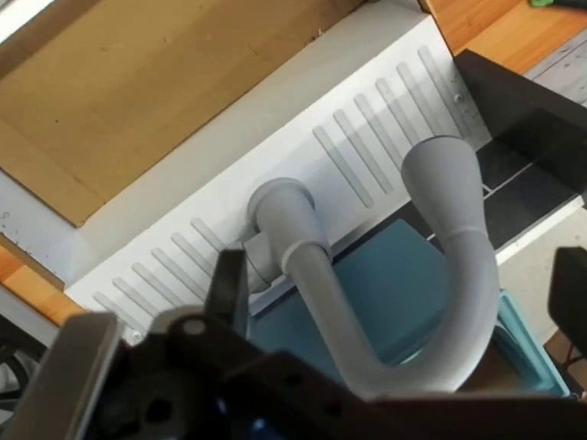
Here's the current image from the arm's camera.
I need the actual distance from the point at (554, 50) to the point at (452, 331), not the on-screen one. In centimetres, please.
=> approximately 28.4 cm
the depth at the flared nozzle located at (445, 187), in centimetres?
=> approximately 25.0 cm
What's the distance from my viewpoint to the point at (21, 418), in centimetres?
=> approximately 9.0 cm
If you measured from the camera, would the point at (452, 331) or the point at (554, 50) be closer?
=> the point at (452, 331)
